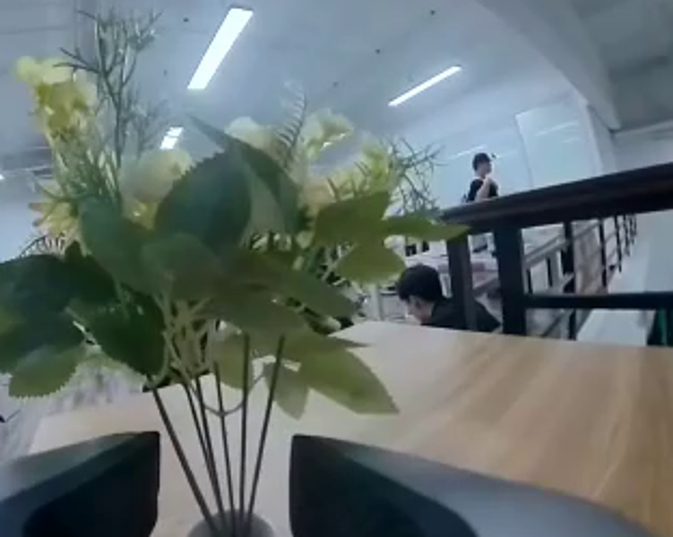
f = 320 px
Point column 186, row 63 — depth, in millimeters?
3168 millimeters
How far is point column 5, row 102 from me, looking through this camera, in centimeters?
213.7 centimeters
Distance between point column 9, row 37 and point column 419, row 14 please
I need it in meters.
4.338 meters
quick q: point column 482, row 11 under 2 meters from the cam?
No
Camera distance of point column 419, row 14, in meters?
3.487 meters
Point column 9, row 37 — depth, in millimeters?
1492 millimeters
